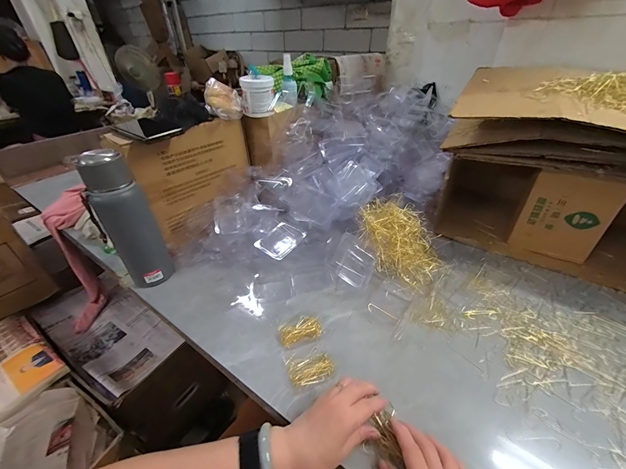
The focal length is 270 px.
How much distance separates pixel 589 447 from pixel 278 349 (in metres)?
0.433

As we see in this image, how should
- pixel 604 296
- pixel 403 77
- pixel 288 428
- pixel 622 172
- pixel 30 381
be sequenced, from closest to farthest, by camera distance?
pixel 288 428, pixel 622 172, pixel 604 296, pixel 30 381, pixel 403 77

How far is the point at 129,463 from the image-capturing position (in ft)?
0.928

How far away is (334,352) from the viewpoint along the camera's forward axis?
0.457m

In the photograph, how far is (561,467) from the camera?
0.330 m

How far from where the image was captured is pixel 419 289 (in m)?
0.553

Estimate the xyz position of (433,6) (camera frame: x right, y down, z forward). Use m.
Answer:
(0.386, -0.732, 0.865)

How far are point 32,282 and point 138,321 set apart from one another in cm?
35.6

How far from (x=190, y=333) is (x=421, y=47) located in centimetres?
112.3

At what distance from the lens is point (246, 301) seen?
0.541 metres

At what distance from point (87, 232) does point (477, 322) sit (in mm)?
964

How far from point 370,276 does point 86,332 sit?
38.86 inches

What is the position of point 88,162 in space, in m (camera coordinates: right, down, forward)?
(-0.361, -0.116, 0.436)

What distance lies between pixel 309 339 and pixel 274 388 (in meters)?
0.093

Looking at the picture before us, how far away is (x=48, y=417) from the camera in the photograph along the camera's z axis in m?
0.700

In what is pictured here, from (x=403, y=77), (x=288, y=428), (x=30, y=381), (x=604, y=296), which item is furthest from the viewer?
(x=403, y=77)

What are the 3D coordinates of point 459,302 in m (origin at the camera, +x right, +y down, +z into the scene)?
(0.288, 0.133, 0.531)

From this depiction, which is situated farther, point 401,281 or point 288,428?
point 401,281

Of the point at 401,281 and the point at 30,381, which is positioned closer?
the point at 401,281

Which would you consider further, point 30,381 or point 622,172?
point 30,381

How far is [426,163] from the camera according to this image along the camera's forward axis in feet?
2.293

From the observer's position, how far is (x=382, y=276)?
557 millimetres

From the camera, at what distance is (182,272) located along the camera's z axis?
61.4cm
